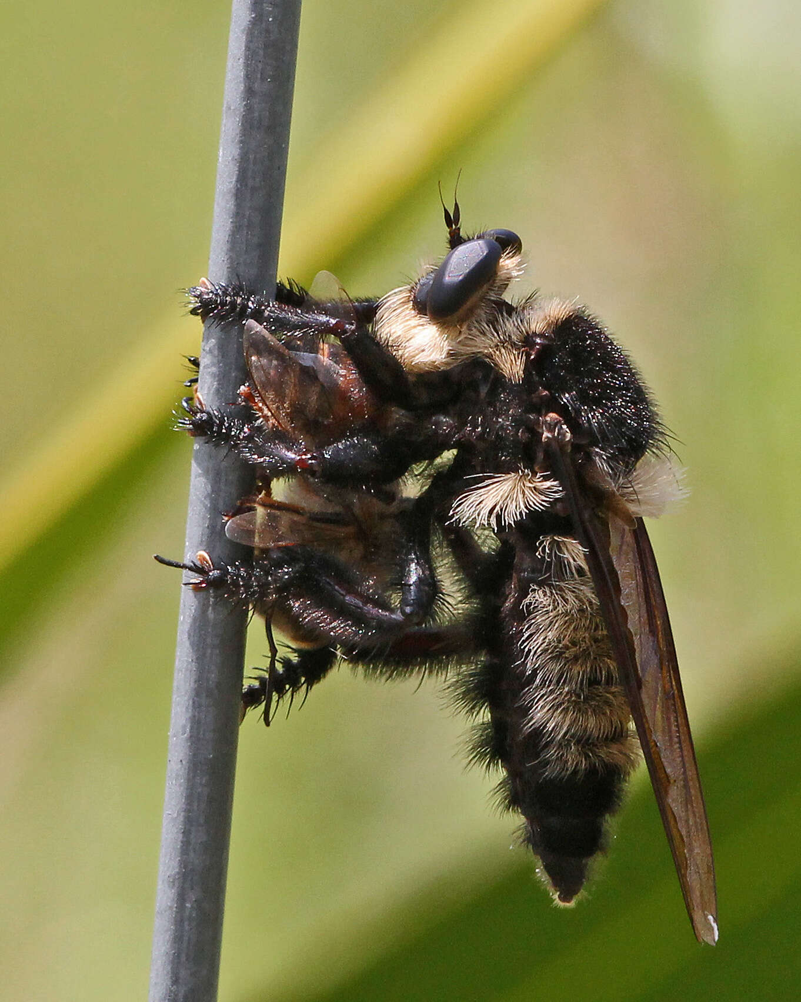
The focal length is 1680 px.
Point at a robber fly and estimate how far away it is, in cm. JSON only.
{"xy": [544, 559], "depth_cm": 6.0}
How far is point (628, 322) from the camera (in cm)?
7.6
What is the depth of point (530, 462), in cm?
5.8
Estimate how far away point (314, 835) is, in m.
0.072
